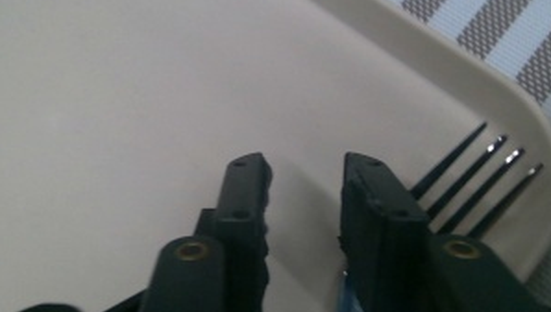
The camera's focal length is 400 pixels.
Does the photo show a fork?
yes
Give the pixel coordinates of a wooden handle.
not in this picture
